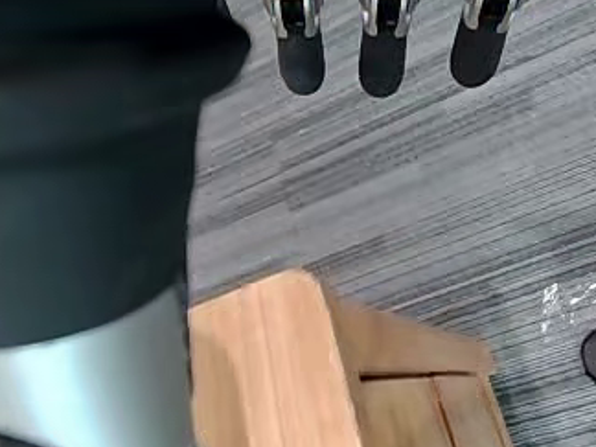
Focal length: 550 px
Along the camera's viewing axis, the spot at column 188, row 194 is 0.07 metres out.
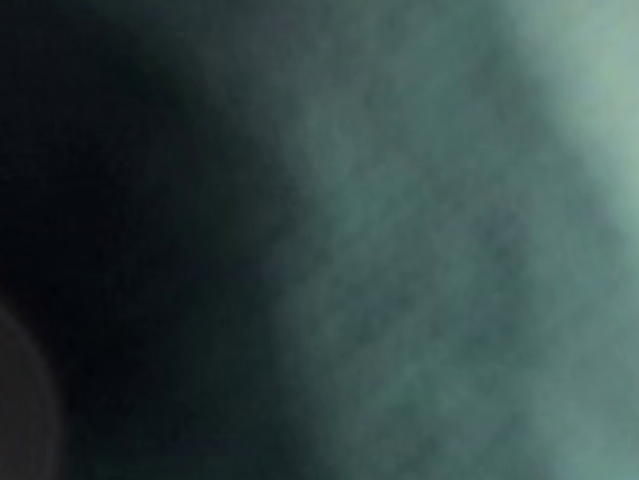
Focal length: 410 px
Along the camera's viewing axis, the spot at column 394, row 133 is 0.09 metres out.
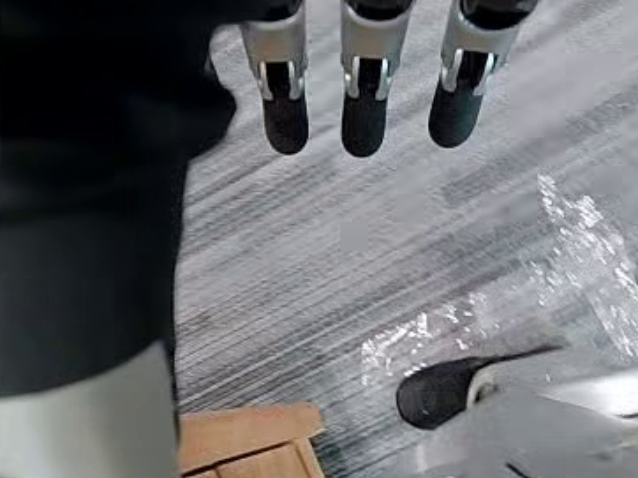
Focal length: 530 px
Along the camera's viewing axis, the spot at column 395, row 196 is 0.68 metres out.
